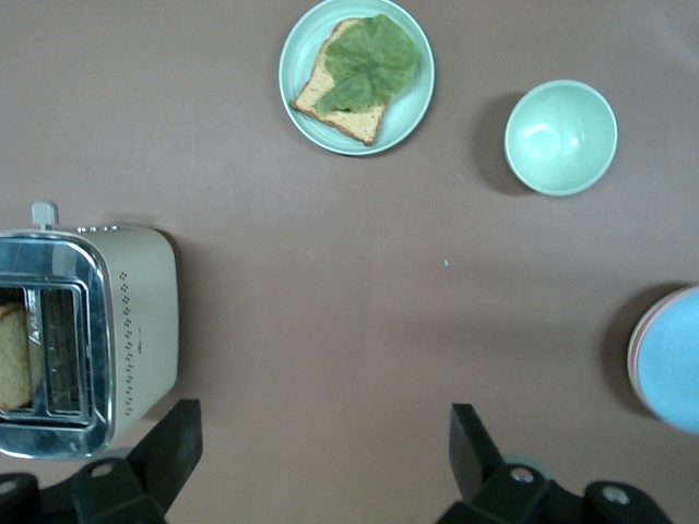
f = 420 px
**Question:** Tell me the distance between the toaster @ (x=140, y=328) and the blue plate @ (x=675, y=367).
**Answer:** 70.1 cm

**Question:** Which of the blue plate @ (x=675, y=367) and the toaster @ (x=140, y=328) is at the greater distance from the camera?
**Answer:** The blue plate

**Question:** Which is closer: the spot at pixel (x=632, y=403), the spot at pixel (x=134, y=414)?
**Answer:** The spot at pixel (x=134, y=414)

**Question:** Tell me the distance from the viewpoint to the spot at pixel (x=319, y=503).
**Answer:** 64.3 cm

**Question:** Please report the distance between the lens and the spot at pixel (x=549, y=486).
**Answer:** 10.2 cm

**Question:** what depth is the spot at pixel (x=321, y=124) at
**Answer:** 56.5 cm

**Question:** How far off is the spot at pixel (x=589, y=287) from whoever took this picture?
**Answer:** 58.8 cm

